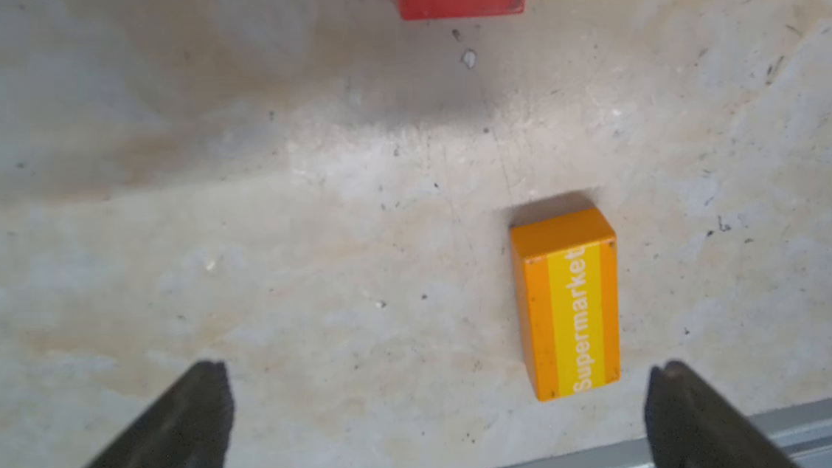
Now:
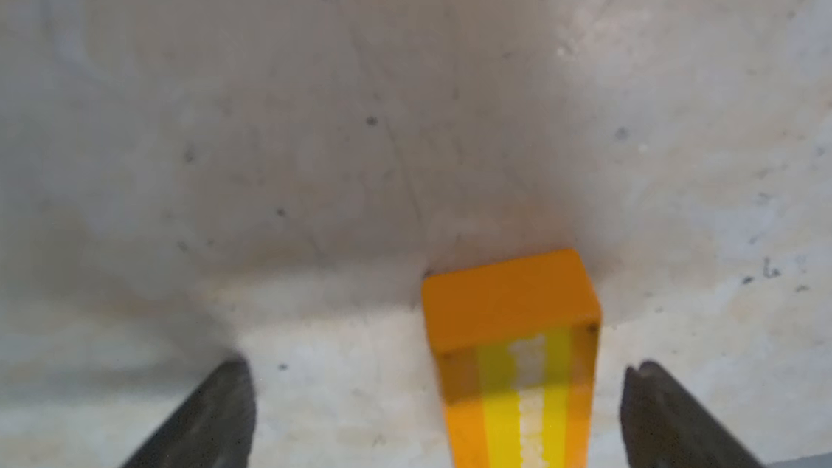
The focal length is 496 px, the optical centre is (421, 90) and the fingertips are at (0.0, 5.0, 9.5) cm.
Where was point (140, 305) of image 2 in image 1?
[354, 247]
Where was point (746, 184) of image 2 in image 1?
[694, 164]
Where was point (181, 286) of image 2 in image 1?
[378, 234]
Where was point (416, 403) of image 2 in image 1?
[502, 332]
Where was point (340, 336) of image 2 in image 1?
[459, 272]
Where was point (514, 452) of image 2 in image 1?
[572, 348]
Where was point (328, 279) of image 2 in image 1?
[456, 230]
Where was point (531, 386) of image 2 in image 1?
[579, 290]
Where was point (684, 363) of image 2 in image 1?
[680, 303]
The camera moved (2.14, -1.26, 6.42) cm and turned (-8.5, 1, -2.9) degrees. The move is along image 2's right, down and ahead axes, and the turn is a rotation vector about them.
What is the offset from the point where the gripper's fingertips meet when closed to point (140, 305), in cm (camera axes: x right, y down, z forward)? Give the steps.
Same point in image 1: (354, 247)
Lens distortion: small
Without the rotation = (354, 247) rotated by (8.5, -1, 2.9) degrees = (342, 166)
Shift in x = 342 - 140 = 202 px
Pixels from centre = 342 - 421 = -79 px
Depth = (focal length * move right - pixels from centre * move ahead) / shift = (496 * 2.14 - (-79) * 6.42) / 202 = (1061.44 - (-507.18)) / 202 = 1568.62 / 202 = 7.8 cm
Right of the camera ~ -4.4 cm
Down from the camera ~ 3.2 cm
From the fingertips = (right, down, depth) - fingertips = (-4.4, 3.2, 7.8) - (0.0, 5.0, 9.5) = (-4.4, -1.8, -1.7) cm
Would the fingertips close on that exact spot? no
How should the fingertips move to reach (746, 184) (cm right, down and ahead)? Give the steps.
Same point in image 1: (694, 164)
Lens distortion: small
Without the rotation = (694, 164) rotated by (8.5, -1, 2.9) degrees = (677, 103)
Shift in y = 103 - 184 = -81 px
Pixels from centre = 103 - 90 = 13 px
Depth = (focal length * move down - pixels from centre * move ahead) / shift = (496 * (-1.26) - 13 * 6.42) / (-81) = (-624.96 - 83.46) / (-81) = -708.42 / (-81) = 8.7 cm
Right of the camera ~ 5.7 cm
Down from the camera ~ 1.5 cm
From the fingertips = (right, down, depth) - fingertips = (5.7, 1.5, 8.7) - (0.0, 5.0, 9.5) = (5.7, -3.5, -0.8) cm
Would the fingertips close on that exact spot? no
